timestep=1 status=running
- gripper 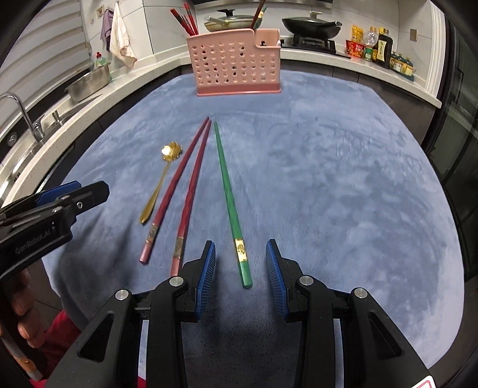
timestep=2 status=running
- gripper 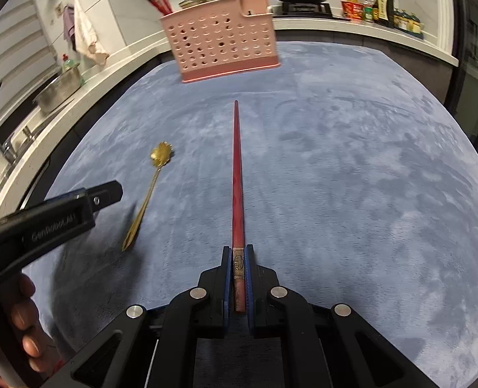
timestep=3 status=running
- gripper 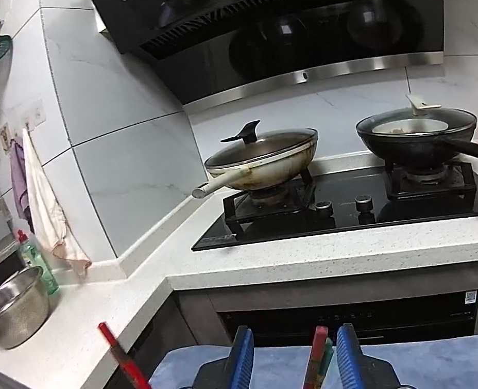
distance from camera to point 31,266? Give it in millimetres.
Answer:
833mm
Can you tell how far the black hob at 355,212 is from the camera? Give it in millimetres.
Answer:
699mm
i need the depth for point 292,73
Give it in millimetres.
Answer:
958mm
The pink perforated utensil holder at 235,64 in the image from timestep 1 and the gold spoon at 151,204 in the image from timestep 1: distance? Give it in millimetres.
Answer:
304mm
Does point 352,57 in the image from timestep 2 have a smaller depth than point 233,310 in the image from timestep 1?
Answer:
No
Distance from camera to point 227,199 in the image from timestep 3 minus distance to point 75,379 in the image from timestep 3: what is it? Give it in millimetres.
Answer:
432mm
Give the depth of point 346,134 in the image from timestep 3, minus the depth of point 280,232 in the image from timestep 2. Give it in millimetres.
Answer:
897mm
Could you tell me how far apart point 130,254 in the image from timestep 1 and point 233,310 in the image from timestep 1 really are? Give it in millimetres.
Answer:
110mm
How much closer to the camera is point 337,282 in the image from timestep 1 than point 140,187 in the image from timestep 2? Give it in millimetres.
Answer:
72mm
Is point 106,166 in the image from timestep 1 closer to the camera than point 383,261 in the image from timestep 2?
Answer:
No
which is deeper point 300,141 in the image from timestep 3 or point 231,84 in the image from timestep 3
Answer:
Point 231,84 in the image from timestep 3
